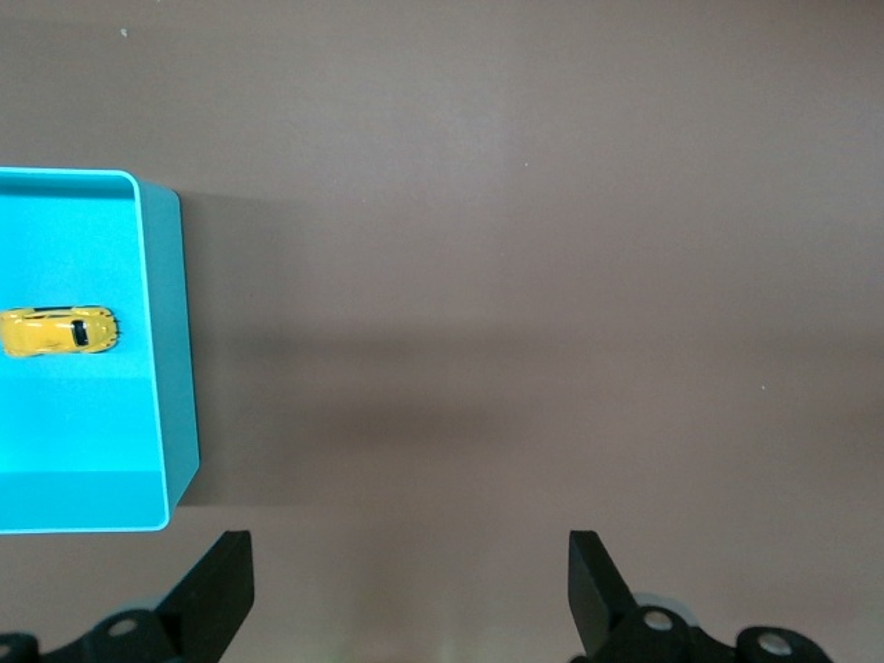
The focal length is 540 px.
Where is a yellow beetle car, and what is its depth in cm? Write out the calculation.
Pixel: (32, 332)
Opposite edges: (58, 308), (59, 353)
Size in pixels = sqrt((59 - 58)^2 + (353 - 308)^2) = 45 px
True size: about 4.3 cm
Distance from the camera = focal length * true size / size in pixels = 540 * 4.3 / 45 = 51.6 cm
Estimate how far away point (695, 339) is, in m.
0.594
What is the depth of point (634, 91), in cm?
52.9
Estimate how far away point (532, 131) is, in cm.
53.1
